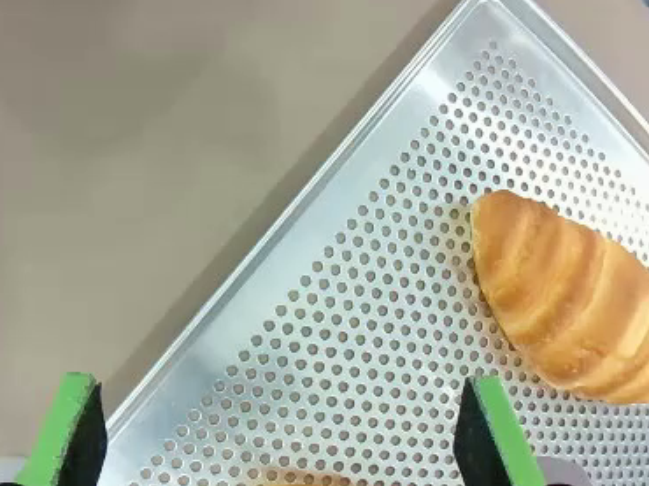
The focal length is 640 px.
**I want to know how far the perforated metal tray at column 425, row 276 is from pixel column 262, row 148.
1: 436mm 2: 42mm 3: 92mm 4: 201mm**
3

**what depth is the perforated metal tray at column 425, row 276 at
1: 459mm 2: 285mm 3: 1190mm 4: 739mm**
2

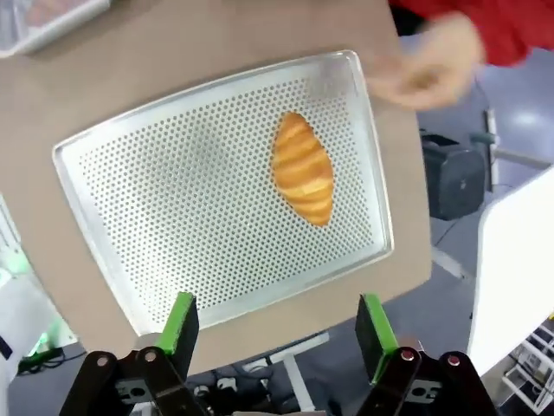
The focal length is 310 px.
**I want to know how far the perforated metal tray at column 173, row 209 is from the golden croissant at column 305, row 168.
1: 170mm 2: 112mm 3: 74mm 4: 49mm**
1

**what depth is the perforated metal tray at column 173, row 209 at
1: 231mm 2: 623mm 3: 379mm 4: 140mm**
3

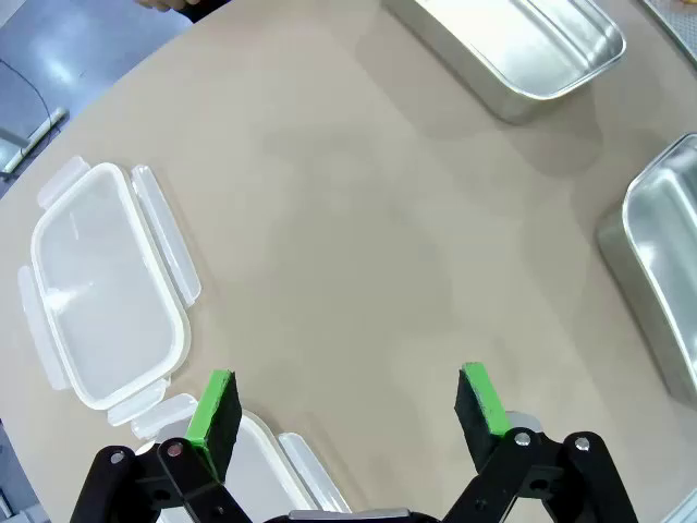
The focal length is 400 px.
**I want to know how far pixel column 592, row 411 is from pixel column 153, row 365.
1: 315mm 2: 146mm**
1

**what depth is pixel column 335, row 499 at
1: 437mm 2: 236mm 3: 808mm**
2

